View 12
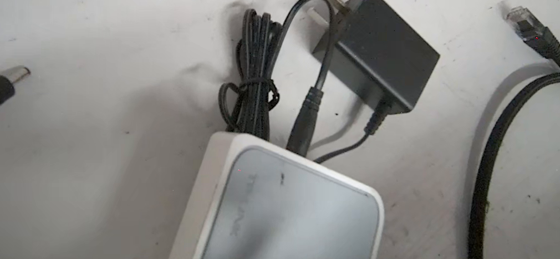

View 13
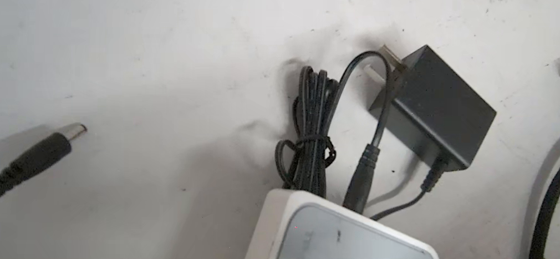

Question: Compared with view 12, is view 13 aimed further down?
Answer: No.

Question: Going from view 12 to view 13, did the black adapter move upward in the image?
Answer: No.

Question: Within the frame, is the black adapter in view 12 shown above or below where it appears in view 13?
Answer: Above.

